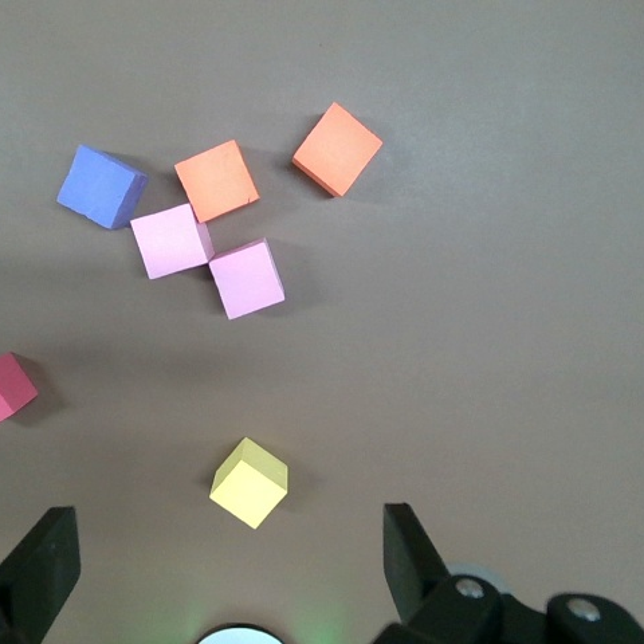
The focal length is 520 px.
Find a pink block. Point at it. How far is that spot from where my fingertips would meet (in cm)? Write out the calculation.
Where the fingertips would meet: pixel (232, 513), depth: about 16.4 cm
Pink block: pixel (243, 271), depth: about 50.8 cm
Ahead = object depth - fingertip depth = 50.8 - 16.4 = 34.4 cm
Right of the fingertips: about -1.1 cm
Down from the fingertips: about -11.1 cm
Straight-line distance = sqrt(ahead^2 + right^2 + down^2) = sqrt(34.4^2 + (-1.1)^2 + (-11.1)^2) = 36.2 cm
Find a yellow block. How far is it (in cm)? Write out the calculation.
Pixel: (250, 486)
Edges: (231, 511), (270, 455)
Size in the image = sqrt((270 - 231)^2 + (511 - 455)^2) = 68 px
Actual size: about 7.5 cm
Distance from the camera = focal length * actual size / size in the image = 520 * 7.5 / 68 = 57.4 cm
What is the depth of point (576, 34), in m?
0.500
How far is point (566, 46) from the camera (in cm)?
50.3
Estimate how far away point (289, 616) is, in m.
0.666
